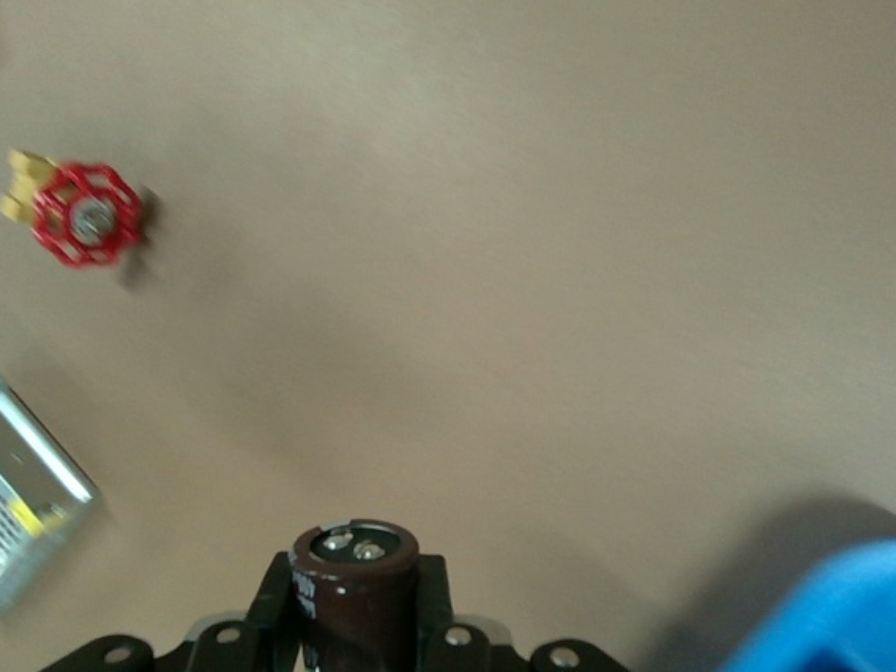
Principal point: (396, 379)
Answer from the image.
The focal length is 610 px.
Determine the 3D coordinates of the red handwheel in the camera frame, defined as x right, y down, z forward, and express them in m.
[-0.145, -0.077, 0.285]
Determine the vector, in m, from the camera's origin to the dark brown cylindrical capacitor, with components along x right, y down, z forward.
[-0.009, 0.042, 0.136]
